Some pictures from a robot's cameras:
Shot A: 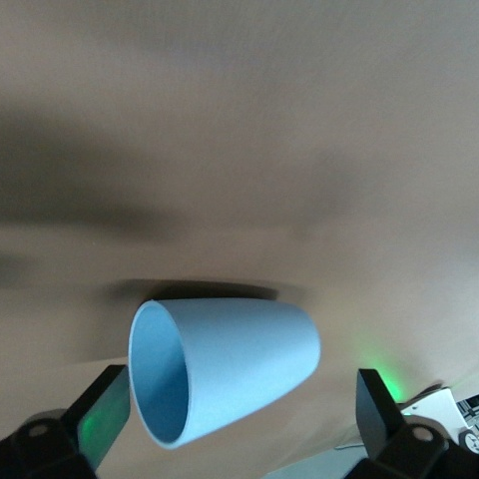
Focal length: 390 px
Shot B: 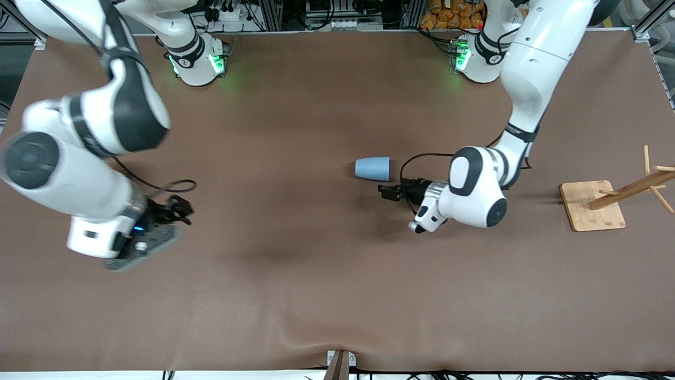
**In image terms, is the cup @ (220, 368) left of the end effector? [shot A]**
yes

